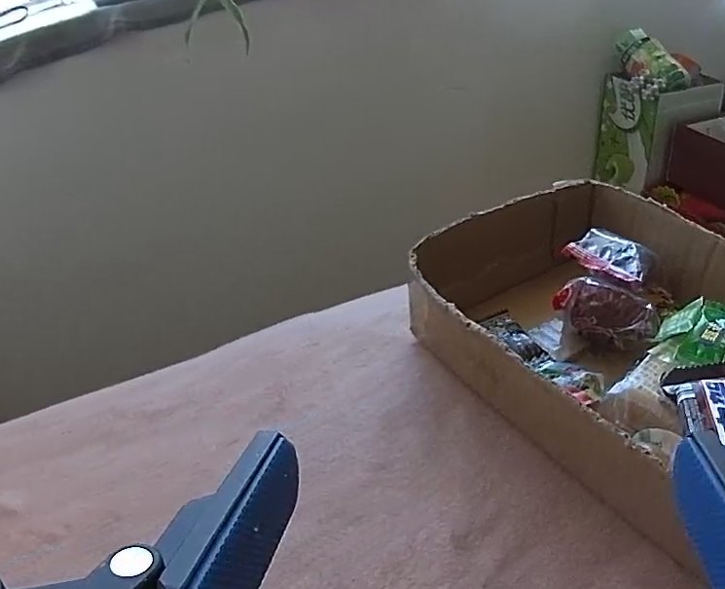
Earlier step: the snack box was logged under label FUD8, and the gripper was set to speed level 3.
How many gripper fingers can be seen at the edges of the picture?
Two gripper fingers can be seen.
What's the distance from my viewpoint to the table at (420, 569)? No need to be exact. Tell me briefly.
Around 245mm.
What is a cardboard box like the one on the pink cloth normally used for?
Holding or storing things
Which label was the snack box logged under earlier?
The snack box was logged under label FUD8.
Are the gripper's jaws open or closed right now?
Open
